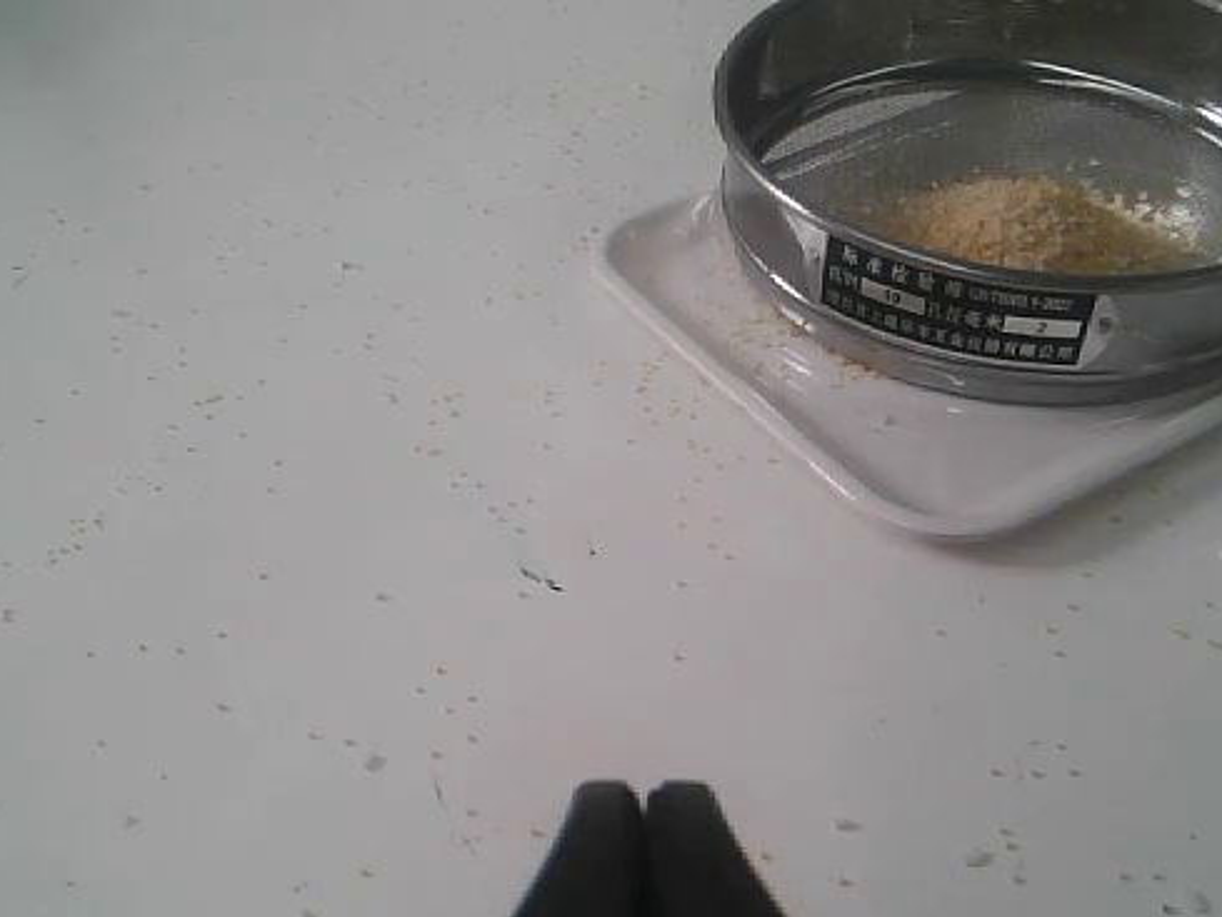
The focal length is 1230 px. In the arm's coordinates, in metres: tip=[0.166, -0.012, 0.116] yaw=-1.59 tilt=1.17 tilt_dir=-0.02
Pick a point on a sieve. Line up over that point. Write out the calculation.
Sieve: at (1190, 111)
Spot straight below the gripper: below the image
Error right in the image ≈ 0.201 m
Error up in the image ≈ 0.361 m
Image right, in the arm's axes = (cos(yaw), sin(yaw)) = (cos(-1.59), sin(-1.59)) = (-0.019, -1.000)
Image up, in the arm's axes = (-sin(yaw), cos(yaw)) = (1.000, -0.019)
Move = error right * image right + error up * image up = 0.201 * (-0.019, -1.000) + 0.361 * (1.000, -0.019) = (0.357, -0.208) m
Target = tip + move = (0.166, -0.012) + (0.357, -0.208) = (0.523, -0.220) m
Distance to move = sqrt(0.357^2 + (-0.208)^2) = 0.413 m
Lined up before moving (within 0.02 m)? 0.413 >= 0.02, so no
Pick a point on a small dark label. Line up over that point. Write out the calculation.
Small dark label: at (923, 306)
Spot straight below the gripper: below the image
Error right in the image ≈ 0.083 m
Error up in the image ≈ 0.229 m
Image right, in the arm's axes = (cos(yaw), sin(yaw)) = (cos(-1.59), sin(-1.59)) = (-0.019, -1.000)
Image up, in the arm's axes = (-sin(yaw), cos(yaw)) = (1.000, -0.019)
Move = error right * image right + error up * image up = 0.083 * (-0.019, -1.000) + 0.229 * (1.000, -0.019) = (0.227, -0.087) m
Target = tip + move = (0.166, -0.012) + (0.227, -0.087) = (0.393, -0.099) m
Distance to move = sqrt(0.227^2 + (-0.087)^2) = 0.243 m
Lined up before moving (within 0.02 m)? 0.243 >= 0.02, so no
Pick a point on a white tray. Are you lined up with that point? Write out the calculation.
White tray: at (935, 463)
Spot straight below the gripper: below the image
Error right in the image ≈ 0.087 m
Error up in the image ≈ 0.201 m
Image right, in the arm's axes = (cos(yaw), sin(yaw)) = (cos(-1.59), sin(-1.59)) = (-0.019, -1.000)
Image up, in the arm's axes = (-sin(yaw), cos(yaw)) = (1.000, -0.019)
Move = error right * image right + error up * image up = 0.087 * (-0.019, -1.000) + 0.201 * (1.000, -0.019) = (0.199, -0.091) m
Target = tip + move = (0.166, -0.012) + (0.199, -0.091) = (0.365, -0.103) m
Distance to move = sqrt(0.199^2 + (-0.091)^2) = 0.219 m
Lined up (within 0.02 m)? 0.219 >= 0.02, so no
